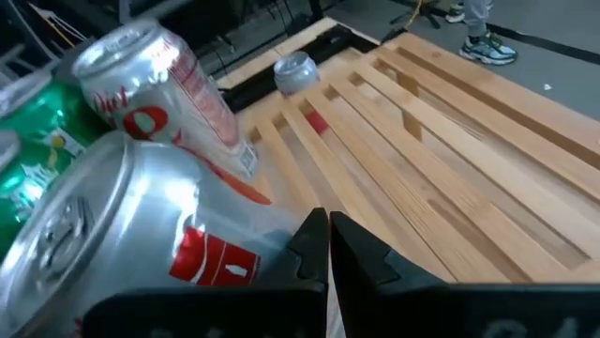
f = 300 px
### Distance of the spot at pixel <64, 31> from the lens? Roughly is fine.
2.2 m

### Which one's nearer, the spot at pixel <216, 59> or the spot at pixel <475, 60>?
the spot at pixel <475, 60>

### How far from the spot at pixel <216, 59> is the spot at pixel <507, 66>? Roughly is fine.
2.4 m

### does the camera sit more than 0.33 m from the spot at pixel <448, 75>
Write 1 for yes and 0 for no.
0

